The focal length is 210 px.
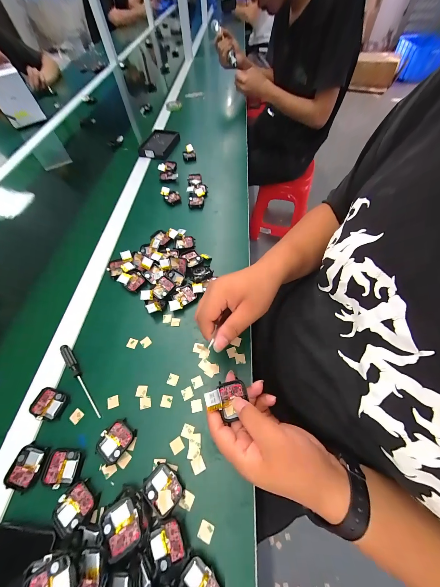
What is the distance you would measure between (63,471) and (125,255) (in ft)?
1.11

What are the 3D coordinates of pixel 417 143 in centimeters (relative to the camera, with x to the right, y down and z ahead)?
(18.8, -14.3, 20.2)

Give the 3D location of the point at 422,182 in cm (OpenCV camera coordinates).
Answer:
(18.0, -9.9, 18.9)

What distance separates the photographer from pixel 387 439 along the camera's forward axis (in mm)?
197

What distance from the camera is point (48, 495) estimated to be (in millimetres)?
253

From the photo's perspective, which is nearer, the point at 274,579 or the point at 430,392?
the point at 430,392

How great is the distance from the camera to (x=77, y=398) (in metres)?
0.32

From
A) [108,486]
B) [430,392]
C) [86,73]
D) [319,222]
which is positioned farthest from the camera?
[86,73]

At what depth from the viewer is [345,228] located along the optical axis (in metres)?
0.27

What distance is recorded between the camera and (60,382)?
0.32 meters

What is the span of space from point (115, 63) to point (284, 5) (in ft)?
3.46

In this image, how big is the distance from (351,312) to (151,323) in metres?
0.30

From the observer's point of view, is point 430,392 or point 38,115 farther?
point 38,115

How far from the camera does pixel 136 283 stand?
1.347 ft

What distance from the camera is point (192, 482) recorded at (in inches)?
10.34

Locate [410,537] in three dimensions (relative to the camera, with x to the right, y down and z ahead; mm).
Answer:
(189, 241, 210)

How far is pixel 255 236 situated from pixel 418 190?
4.199 feet

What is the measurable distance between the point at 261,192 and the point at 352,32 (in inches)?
24.05

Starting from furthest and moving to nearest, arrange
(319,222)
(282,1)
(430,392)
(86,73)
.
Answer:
(86,73)
(282,1)
(319,222)
(430,392)

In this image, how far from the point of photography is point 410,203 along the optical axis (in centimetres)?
19.6

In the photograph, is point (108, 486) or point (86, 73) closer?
point (108, 486)

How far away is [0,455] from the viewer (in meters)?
0.28

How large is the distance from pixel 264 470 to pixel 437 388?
0.17 meters
